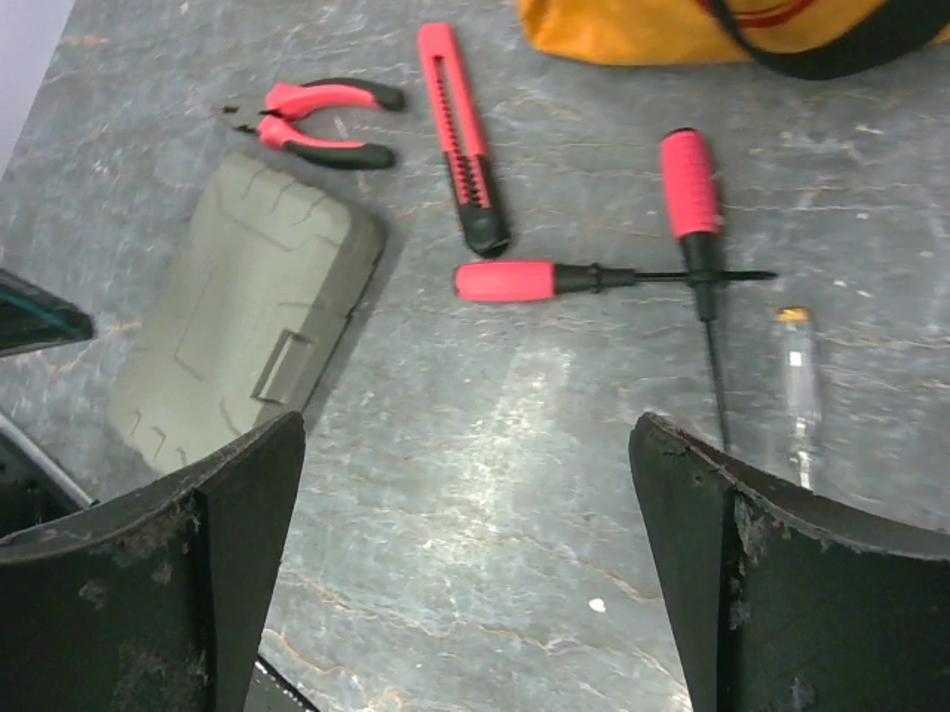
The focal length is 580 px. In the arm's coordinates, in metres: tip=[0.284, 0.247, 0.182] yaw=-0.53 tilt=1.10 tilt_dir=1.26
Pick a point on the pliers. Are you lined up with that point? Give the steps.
Pliers: pixel (269, 114)
Spot straight below the gripper: (591, 442)
Error right in the image ≈ -0.206 m
Error up in the image ≈ 0.225 m
Image right, in the arm's axes = (cos(yaw), sin(yaw)) = (cos(-0.53), sin(-0.53)) = (0.863, -0.506)
Image up, in the arm's axes = (-sin(yaw), cos(yaw)) = (0.506, 0.863)
Move = error right × image right + error up × image up = -0.206 × (0.863, -0.506) + 0.225 × (0.506, 0.863) = (-0.064, 0.298) m
Goal = tip + move = (0.284, 0.247) + (-0.064, 0.298) = (0.220, 0.545) m
Length of the move = √((-0.064)² + 0.298²) = 0.305 m
Lined up (within 0.02 m)? 0.305 ≥ 0.02, so no
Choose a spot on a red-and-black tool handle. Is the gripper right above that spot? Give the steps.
Red-and-black tool handle: pixel (486, 233)
Spot straight below the gripper: (591, 442)
Error right in the image ≈ -0.050 m
Error up in the image ≈ 0.115 m
Image right, in the arm's axes = (cos(yaw), sin(yaw)) = (cos(-0.53), sin(-0.53)) = (0.863, -0.506)
Image up, in the arm's axes = (-sin(yaw), cos(yaw)) = (0.506, 0.863)
Move = error right × image right + error up × image up = -0.050 × (0.863, -0.506) + 0.115 × (0.506, 0.863) = (0.015, 0.125) m
Goal = tip + move = (0.284, 0.247) + (0.015, 0.125) = (0.299, 0.372) m
Length of the move = √(0.015² + 0.125²) = 0.126 m
Lined up (within 0.02 m)? 0.126 ≥ 0.02, so no
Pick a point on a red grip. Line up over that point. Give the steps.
Red grip: pixel (690, 206)
Spot straight below the gripper: (591, 442)
Error right in the image ≈ 0.056 m
Error up in the image ≈ 0.110 m
Image right, in the arm's axes = (cos(yaw), sin(yaw)) = (cos(-0.53), sin(-0.53)) = (0.863, -0.506)
Image up, in the arm's axes = (-sin(yaw), cos(yaw)) = (0.506, 0.863)
Move = error right × image right + error up × image up = 0.056 × (0.863, -0.506) + 0.110 × (0.506, 0.863) = (0.104, 0.067) m
Goal = tip + move = (0.284, 0.247) + (0.104, 0.067) = (0.388, 0.314) m
Length of the move = √(0.104² + 0.067²) = 0.124 m
Already lined up (within 0.02 m)? 0.124 ≥ 0.02, so no
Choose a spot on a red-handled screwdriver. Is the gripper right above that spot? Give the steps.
Red-handled screwdriver: pixel (499, 281)
Spot straight below the gripper: (591, 442)
Error right in the image ≈ -0.041 m
Error up in the image ≈ 0.085 m
Image right, in the arm's axes = (cos(yaw), sin(yaw)) = (cos(-0.53), sin(-0.53)) = (0.863, -0.506)
Image up, in the arm's axes = (-sin(yaw), cos(yaw)) = (0.506, 0.863)
Move = error right × image right + error up × image up = -0.041 × (0.863, -0.506) + 0.085 × (0.506, 0.863) = (0.008, 0.094) m
Goal = tip + move = (0.284, 0.247) + (0.008, 0.094) = (0.292, 0.341) m
Length of the move = √(0.008² + 0.094²) = 0.094 m
Lined up (within 0.02 m)? 0.094 ≥ 0.02, so no
